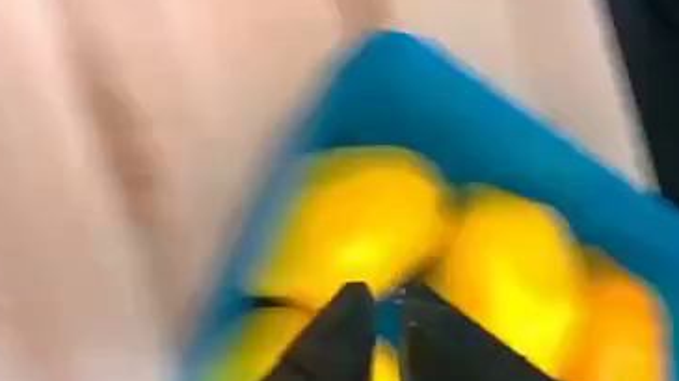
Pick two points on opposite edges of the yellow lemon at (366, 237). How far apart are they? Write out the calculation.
Real size ≈ 4.4 cm
Endpoints: (290, 202), (422, 263)
Size in pixels = √((422 - 290)² + (263 - 202)²) = 145 px
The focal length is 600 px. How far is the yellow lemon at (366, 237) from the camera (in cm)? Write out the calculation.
Depth = focal length × real size / size in pixels = 600 × 4.4 / 145 = 18.2 cm
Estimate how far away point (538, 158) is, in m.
0.201
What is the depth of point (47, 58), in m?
0.186
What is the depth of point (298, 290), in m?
0.170
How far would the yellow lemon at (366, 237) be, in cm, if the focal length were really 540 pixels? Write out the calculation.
Depth = focal length × real size / size in pixels = 540 × 4.4 / 145 = 16.4 cm
